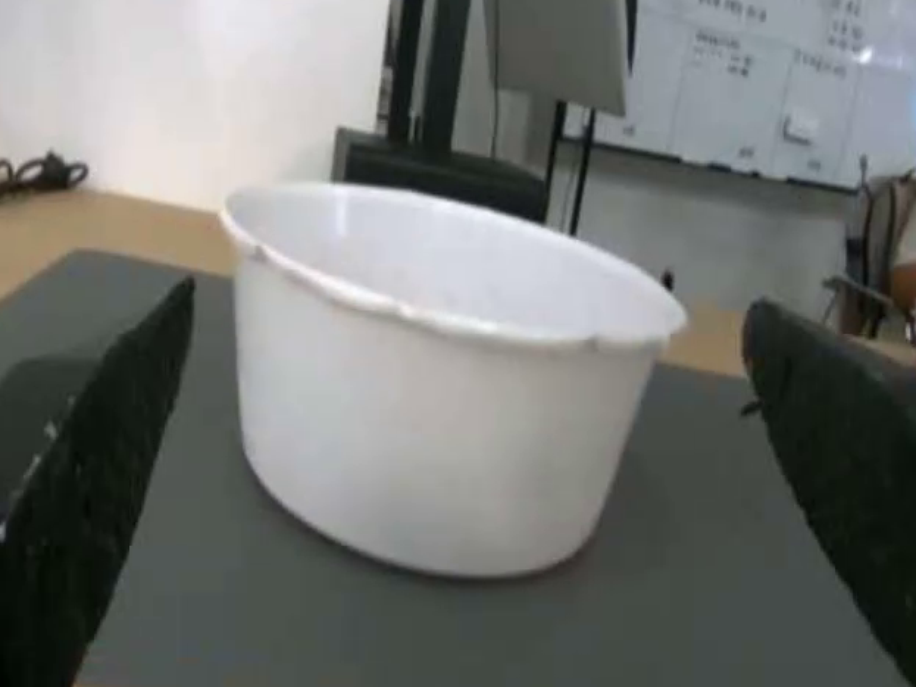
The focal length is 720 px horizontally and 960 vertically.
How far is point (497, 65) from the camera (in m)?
2.09
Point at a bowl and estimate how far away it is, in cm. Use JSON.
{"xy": [443, 356], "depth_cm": 26.3}
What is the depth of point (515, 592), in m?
0.31
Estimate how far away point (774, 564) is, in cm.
37.4
